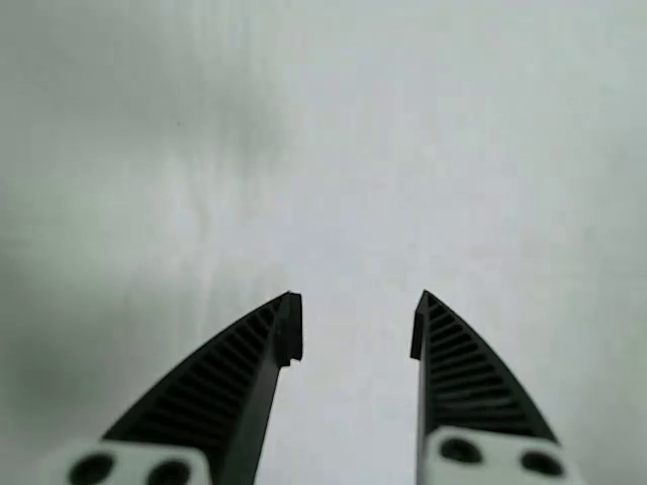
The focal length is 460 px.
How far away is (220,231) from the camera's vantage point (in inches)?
7.43

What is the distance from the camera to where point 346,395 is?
21.9 centimetres

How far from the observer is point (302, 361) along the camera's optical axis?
0.695 ft

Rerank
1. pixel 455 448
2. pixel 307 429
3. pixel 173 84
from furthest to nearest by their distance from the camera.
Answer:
pixel 307 429 > pixel 173 84 > pixel 455 448

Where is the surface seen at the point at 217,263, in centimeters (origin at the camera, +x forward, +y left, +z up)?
(19.4, 4.5, -0.9)

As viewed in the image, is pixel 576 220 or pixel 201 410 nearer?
pixel 201 410

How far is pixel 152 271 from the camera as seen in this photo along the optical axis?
0.195 m

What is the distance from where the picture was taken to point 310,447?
0.755 ft

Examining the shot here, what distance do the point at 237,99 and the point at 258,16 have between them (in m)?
0.029

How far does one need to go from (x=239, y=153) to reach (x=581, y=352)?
176 millimetres

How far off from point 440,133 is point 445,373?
0.106 meters

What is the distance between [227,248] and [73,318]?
0.079 m

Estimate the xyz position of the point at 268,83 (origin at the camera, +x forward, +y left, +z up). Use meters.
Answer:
(0.167, 0.020, 0.058)

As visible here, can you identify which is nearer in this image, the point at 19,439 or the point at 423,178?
the point at 423,178

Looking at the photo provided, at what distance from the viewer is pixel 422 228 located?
18.8 centimetres

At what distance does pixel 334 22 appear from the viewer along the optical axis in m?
0.160

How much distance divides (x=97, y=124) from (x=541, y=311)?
0.649ft

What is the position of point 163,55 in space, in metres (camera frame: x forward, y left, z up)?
(0.164, 0.057, 0.067)

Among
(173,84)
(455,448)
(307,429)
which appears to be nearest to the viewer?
(455,448)

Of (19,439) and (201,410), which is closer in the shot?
(201,410)

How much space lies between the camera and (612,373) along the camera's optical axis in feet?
0.700

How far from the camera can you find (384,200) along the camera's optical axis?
0.602 feet

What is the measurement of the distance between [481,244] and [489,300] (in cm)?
2.7
